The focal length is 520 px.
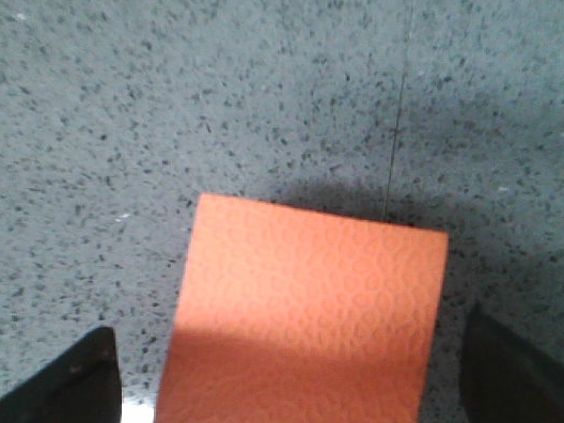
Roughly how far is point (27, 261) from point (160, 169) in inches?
2.30

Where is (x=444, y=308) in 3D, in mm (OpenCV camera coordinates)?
(55, 32, 177)

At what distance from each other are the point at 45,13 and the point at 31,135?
0.05m

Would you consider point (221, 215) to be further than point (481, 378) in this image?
Yes

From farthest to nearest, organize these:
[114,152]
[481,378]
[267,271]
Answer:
[114,152], [267,271], [481,378]

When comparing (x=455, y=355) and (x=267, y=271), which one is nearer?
(x=267, y=271)

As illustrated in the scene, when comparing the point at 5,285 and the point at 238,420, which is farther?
the point at 5,285

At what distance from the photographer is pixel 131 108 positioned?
0.658 ft

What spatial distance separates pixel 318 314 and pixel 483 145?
10.2cm

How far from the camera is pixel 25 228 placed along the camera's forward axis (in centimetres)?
19.5

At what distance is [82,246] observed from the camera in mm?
192

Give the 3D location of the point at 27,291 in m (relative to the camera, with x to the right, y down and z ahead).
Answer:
(-0.092, 0.029, 0.190)

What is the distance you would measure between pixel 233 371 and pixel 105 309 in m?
0.08

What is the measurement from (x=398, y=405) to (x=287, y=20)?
0.15m

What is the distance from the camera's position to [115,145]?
19.8 centimetres

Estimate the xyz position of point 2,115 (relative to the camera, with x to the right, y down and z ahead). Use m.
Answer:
(-0.108, -0.037, 0.205)

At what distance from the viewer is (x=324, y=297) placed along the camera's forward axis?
122mm

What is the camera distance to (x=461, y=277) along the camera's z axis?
179 mm

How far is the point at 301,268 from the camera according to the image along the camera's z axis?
0.12m

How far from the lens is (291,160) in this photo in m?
0.19

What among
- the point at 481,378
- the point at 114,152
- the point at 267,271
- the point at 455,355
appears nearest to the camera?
the point at 481,378

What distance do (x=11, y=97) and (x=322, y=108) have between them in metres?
0.12

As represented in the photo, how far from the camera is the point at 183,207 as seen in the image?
192 mm
